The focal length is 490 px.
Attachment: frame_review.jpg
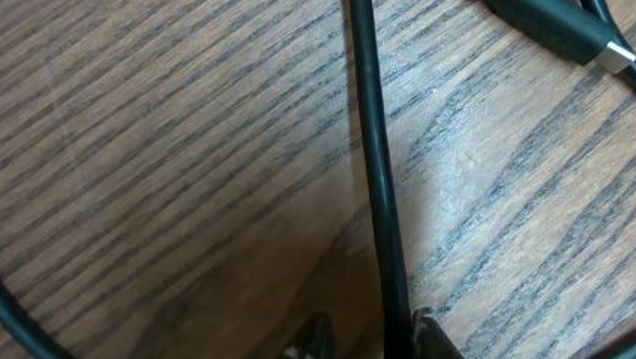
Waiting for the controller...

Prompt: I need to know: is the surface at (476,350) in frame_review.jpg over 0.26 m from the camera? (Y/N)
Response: N

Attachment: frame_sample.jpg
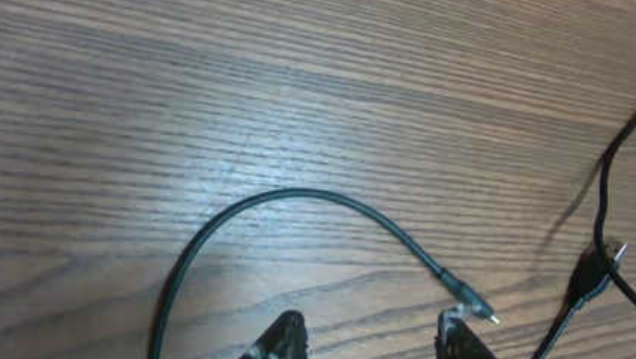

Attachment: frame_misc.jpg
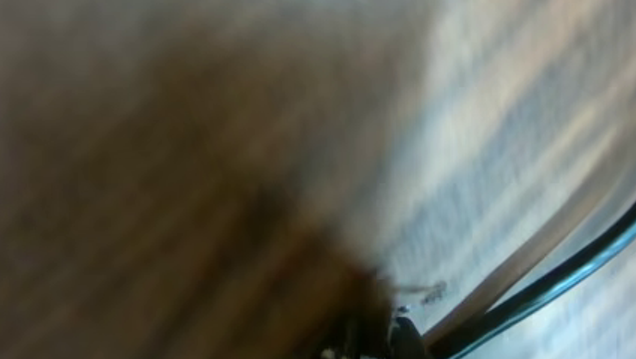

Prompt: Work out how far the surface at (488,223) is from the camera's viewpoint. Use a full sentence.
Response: The surface at (488,223) is at a depth of 0.092 m.

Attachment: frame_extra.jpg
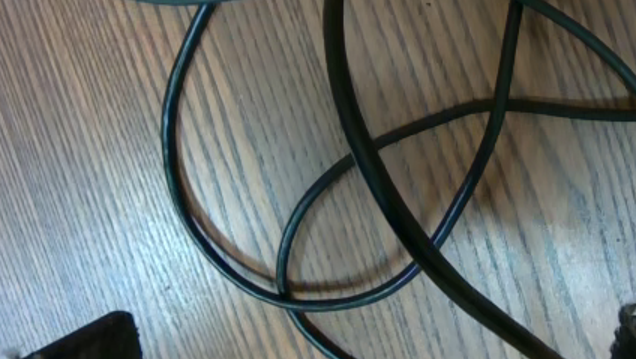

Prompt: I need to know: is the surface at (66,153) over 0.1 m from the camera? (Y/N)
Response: Y

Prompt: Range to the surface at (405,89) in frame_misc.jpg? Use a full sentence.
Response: The surface at (405,89) in frame_misc.jpg has a depth from the camera of 0.084 m.

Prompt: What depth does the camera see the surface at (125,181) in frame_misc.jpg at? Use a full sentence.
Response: Seen from the camera, the surface at (125,181) in frame_misc.jpg lies at a depth of 0.086 m.

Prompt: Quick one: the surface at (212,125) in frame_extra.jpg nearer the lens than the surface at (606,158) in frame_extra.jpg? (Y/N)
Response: N

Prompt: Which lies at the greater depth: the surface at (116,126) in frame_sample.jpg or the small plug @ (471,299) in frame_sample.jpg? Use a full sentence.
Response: When the surface at (116,126) in frame_sample.jpg and the small plug @ (471,299) in frame_sample.jpg are compared by camera distance, the farther is the small plug @ (471,299) in frame_sample.jpg.

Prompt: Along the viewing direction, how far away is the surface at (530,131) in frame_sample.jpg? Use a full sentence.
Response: The camera sees the surface at (530,131) in frame_sample.jpg at a depth of 0.272 m.

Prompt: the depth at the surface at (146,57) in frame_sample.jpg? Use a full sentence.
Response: Looking through the camera, the surface at (146,57) in frame_sample.jpg is about 0.210 m away.

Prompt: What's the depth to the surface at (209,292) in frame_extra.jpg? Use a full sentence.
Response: Relative to the camera, the surface at (209,292) in frame_extra.jpg sits at a depth of 0.226 m.

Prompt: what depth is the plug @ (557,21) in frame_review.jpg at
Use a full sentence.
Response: Along the camera's viewing axis, the plug @ (557,21) in frame_review.jpg is 0.098 m out.

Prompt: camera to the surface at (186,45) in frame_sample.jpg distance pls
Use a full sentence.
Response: Looking through the camera, the surface at (186,45) in frame_sample.jpg is about 0.216 m away.

